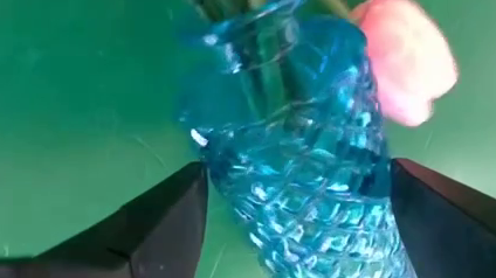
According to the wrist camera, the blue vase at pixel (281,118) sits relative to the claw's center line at 2.1 cm up.
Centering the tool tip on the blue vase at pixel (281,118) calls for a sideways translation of 0.3 cm left.
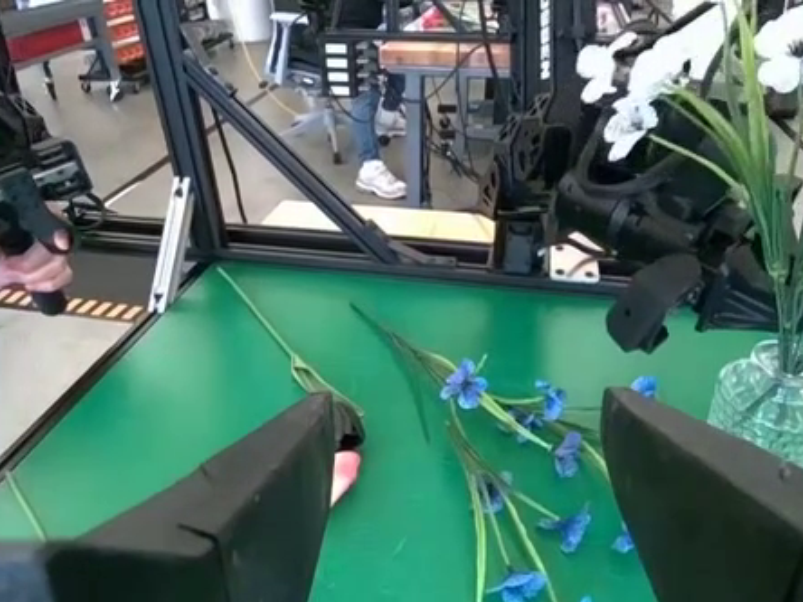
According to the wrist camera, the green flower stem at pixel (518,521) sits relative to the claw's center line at 20.6 cm down.
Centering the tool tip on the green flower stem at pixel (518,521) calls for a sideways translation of 6.6 cm right.
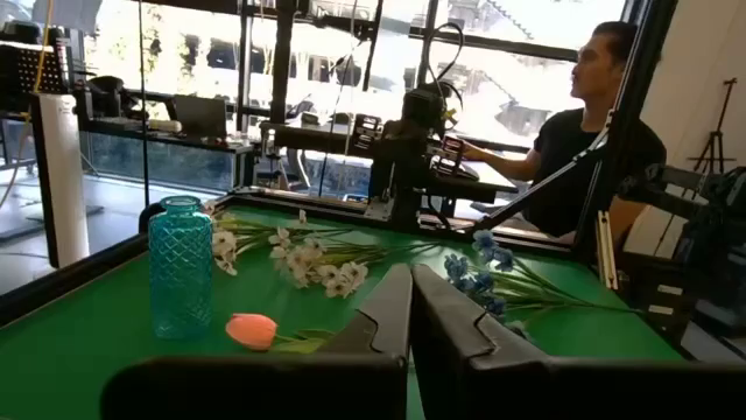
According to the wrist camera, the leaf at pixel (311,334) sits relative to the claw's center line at 19.9 cm down.
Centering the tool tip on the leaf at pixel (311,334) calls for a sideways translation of 7.9 cm left.
